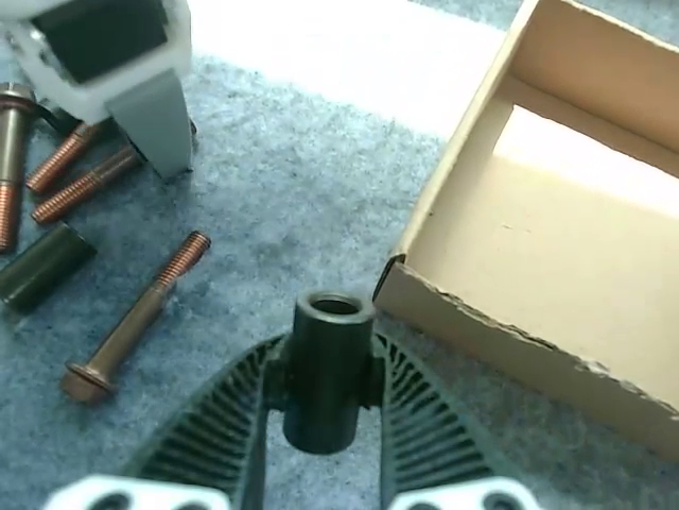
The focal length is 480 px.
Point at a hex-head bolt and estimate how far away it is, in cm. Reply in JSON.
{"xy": [17, 98], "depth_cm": 20.2}
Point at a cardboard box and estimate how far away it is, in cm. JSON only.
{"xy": [534, 260], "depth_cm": 21.4}
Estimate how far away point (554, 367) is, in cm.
15.8
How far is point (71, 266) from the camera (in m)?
0.18
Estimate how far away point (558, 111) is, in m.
0.25
